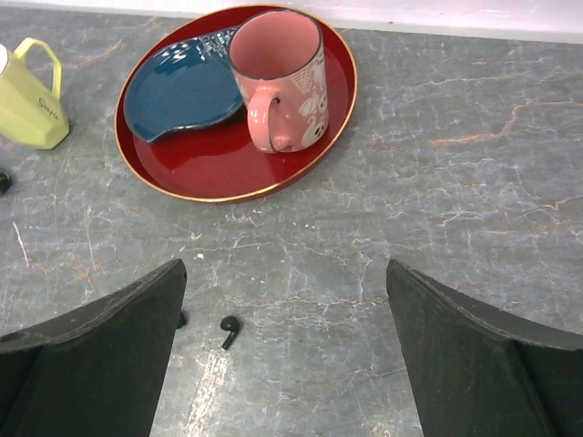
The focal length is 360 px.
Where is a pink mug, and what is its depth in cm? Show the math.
Position in the image: (276, 49)
Opposite edges: (238, 84), (324, 78)
Size in the image = sqrt((324 - 238)^2 + (84 - 78)^2) = 86 px
Real size: about 8.0 cm
Distance = focal length * real size / size in the image = 360 * 8.0 / 86 = 33.5 cm
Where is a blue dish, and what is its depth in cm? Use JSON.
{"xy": [183, 88], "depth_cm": 45.2}
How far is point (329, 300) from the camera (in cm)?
33.8
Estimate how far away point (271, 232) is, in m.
0.376
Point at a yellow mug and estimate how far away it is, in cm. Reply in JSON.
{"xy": [33, 118], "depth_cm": 42.2}
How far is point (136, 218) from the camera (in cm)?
41.0
